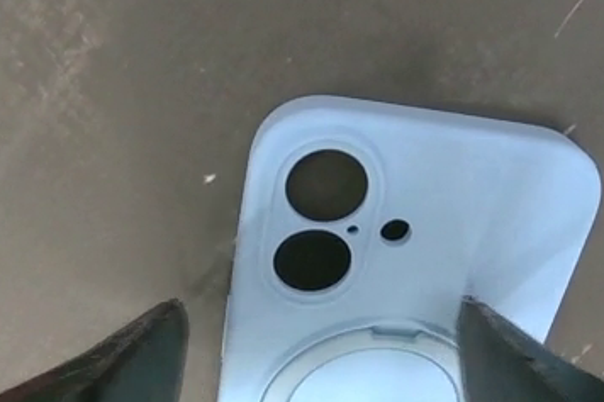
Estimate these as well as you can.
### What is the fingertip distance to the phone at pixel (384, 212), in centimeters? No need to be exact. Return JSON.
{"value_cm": 3}

